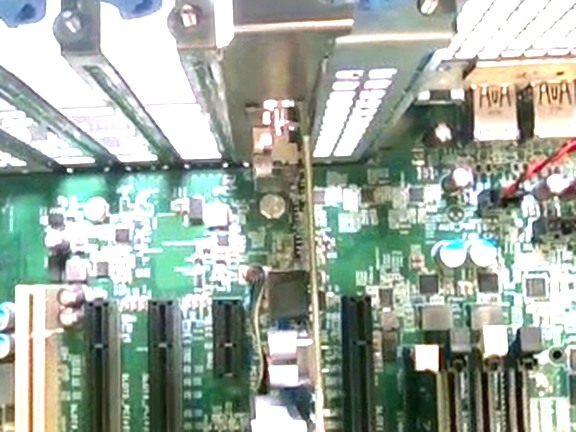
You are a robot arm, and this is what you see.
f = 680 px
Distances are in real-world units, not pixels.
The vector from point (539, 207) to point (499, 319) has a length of four centimetres.
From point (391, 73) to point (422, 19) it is two centimetres.
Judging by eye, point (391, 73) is thirteen centimetres from the camera.
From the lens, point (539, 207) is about twenty-two centimetres away.
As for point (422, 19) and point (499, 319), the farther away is point (499, 319).
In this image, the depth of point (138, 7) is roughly eleven centimetres.
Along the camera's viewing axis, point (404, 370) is twenty-two centimetres out.
